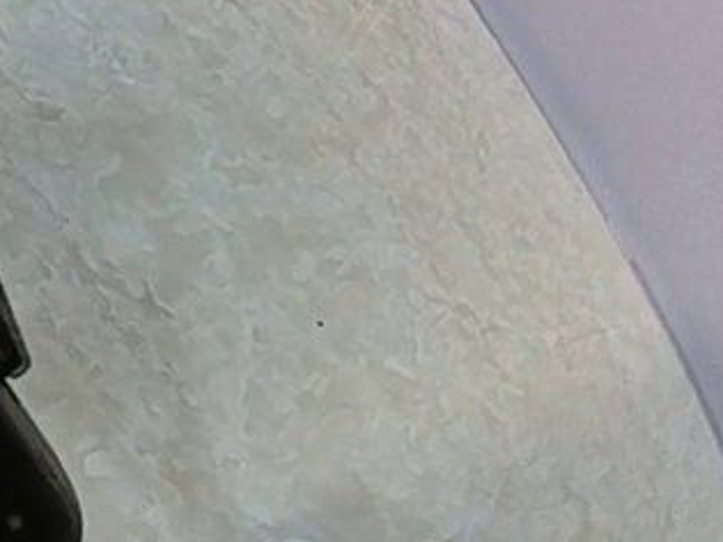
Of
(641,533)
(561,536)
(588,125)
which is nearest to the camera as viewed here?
(561,536)

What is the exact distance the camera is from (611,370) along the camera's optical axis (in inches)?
23.87

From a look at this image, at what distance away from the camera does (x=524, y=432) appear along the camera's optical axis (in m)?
0.53

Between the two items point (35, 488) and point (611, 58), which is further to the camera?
point (611, 58)

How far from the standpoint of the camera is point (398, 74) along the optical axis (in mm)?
641

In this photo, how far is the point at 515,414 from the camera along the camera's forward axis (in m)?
0.53

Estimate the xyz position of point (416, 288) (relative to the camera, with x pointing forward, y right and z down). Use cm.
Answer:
(53.5, 3.7, 1.2)

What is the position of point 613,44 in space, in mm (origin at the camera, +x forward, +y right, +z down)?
(679, 238, -200)

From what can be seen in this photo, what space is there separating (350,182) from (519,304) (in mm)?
158

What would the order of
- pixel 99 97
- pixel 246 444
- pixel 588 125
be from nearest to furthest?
pixel 246 444 < pixel 99 97 < pixel 588 125

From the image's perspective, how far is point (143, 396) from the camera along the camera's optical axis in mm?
397

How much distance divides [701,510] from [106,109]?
54.9 centimetres

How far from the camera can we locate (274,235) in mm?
493

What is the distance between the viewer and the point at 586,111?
0.72 meters

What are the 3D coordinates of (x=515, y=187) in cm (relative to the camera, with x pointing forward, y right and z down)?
(65.0, 13.0, -6.8)

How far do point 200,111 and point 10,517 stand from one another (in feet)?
1.42

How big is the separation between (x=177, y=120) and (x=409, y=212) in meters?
0.18

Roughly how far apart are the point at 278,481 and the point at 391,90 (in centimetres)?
34.1

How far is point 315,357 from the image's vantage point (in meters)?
0.47

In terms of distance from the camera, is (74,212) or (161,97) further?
(161,97)

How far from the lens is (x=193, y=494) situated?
38.7 centimetres

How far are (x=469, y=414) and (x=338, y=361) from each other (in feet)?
0.33

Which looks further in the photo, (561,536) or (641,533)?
(641,533)
